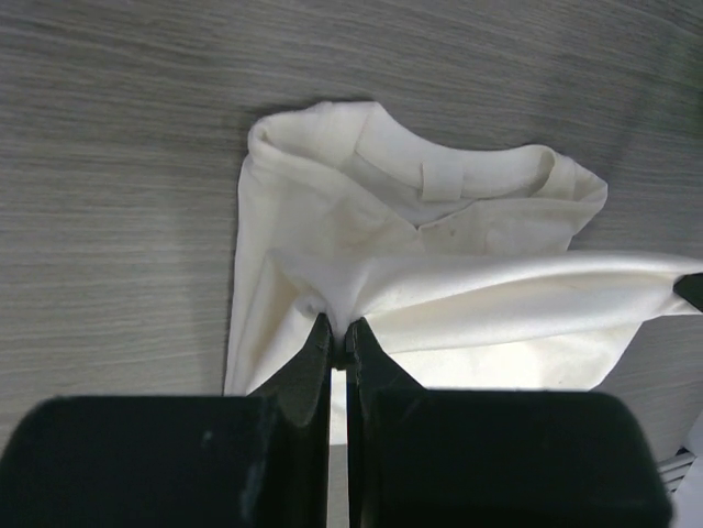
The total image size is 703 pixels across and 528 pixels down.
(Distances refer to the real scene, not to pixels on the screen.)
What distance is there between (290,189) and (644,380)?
496 mm

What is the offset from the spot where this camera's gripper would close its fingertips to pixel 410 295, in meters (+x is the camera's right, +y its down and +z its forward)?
(0.025, -0.007, 0.014)

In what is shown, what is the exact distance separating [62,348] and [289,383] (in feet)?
0.663

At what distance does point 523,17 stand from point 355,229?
0.519 ft

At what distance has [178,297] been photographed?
0.789 feet

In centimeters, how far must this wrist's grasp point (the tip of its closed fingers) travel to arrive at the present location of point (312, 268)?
2.6

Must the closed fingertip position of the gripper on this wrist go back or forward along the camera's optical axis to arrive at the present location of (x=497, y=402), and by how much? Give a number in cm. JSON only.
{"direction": "back", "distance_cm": 11.5}

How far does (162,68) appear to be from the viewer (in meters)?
0.192

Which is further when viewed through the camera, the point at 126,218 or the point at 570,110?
the point at 570,110

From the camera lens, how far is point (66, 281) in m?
0.214

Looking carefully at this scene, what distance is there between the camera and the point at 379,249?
10.35 inches

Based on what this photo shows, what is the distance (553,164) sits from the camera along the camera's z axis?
0.958 ft

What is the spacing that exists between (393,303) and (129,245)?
144 millimetres

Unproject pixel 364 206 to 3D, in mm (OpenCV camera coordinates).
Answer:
(7, -34, 248)

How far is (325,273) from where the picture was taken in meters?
0.160

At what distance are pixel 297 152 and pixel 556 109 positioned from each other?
0.598ft

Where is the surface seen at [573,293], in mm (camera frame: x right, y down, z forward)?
(114, 14, 222)

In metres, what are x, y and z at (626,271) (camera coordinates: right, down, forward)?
(0.153, 0.003, 0.238)

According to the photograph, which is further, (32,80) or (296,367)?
(32,80)

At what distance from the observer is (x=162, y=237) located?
0.223 meters

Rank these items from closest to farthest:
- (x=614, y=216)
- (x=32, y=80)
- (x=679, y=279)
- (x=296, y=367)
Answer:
(x=296, y=367) < (x=32, y=80) < (x=679, y=279) < (x=614, y=216)

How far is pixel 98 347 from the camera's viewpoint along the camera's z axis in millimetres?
234

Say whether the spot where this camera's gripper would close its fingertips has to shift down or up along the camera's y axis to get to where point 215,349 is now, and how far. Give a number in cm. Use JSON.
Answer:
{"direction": "down", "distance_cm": 3.2}

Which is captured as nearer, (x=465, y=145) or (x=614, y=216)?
(x=465, y=145)

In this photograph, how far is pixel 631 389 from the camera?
19.72 inches

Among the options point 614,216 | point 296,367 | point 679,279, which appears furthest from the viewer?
point 614,216

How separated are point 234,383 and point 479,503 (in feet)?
0.847
